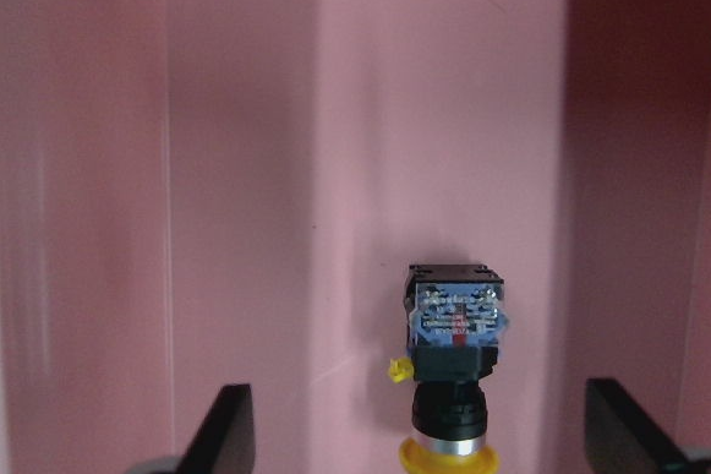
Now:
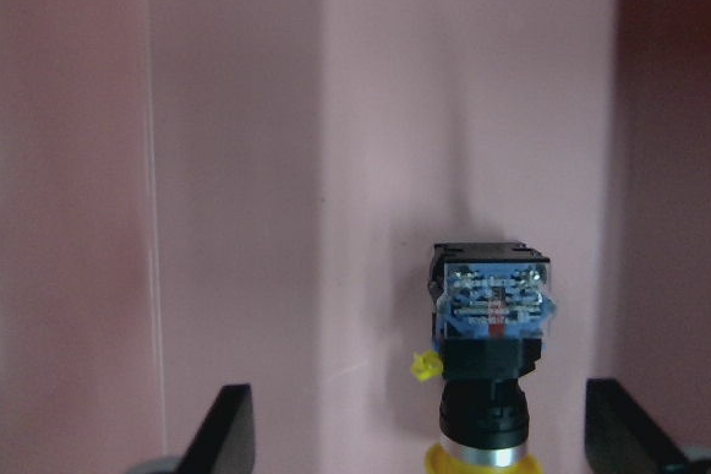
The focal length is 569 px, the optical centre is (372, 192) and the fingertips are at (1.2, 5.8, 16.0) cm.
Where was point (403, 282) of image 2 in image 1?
[382, 298]
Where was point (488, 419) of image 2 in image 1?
[451, 415]
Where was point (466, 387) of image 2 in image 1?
[434, 388]
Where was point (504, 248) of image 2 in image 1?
[468, 269]
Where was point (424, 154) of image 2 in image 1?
[401, 188]
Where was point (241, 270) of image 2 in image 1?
[243, 283]
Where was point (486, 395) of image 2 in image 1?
[450, 394]
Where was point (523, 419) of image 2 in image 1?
[481, 415]
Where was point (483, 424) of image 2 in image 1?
[447, 419]
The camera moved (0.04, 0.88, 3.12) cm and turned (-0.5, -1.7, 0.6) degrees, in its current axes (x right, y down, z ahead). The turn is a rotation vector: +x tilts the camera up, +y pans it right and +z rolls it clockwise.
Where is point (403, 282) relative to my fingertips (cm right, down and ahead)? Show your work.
In image 1: (382, 298)
Lens distortion: small, but the shift is too small to rely on once the turn is undone
Estimated depth ≈ 19.3 cm
Right of the camera = (x − centre x) × depth ÷ focal length = (403 − 372) × 19.3 ÷ 569 = 1.1 cm
Down from the camera = (y − centre y) × depth ÷ focal length = (282 − 192) × 19.3 ÷ 569 = 3.1 cm
Offset = (right, down, depth) − fingertips = (1.1, 3.1, 19.3) − (1.2, 5.8, 16.0) = (-0.1, -2.7, 3.3) cm
Would closing now pinch that exact spot? no
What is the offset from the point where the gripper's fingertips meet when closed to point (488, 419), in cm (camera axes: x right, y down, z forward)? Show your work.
In image 1: (451, 415)
Lens distortion: small
Without the rotation = (451, 415) rotated by (0.5, 1.7, -0.6) degrees = (470, 409)
Parallax in x = 470 − 488 = -18 px
Pixels from centre = 470 − 372 = 98 px
Depth = (focal length × move right − pixels from centre × move ahead) ÷ parallax = (569 × 0.04 − 98 × 3.12) ÷ (-18) = (22.76 − 305.76) ÷ (-18) = -283 ÷ (-18) = 15.7 cm
Right of the camera = (x − centre x) × depth ÷ focal length = (488 − 372) × 15.7 ÷ 569 = 3.2 cm
Down from the camera = (y − centre y) × depth ÷ focal length = (419 − 192) × 15.7 ÷ 569 = 6.3 cm
Offset = (right, down, depth) − fingertips = (3.2, 6.3, 15.7) − (1.2, 5.8, 16.0) = (2.0, 0.5, -0.3) cm
Would closing now pinch that exact spot? yes
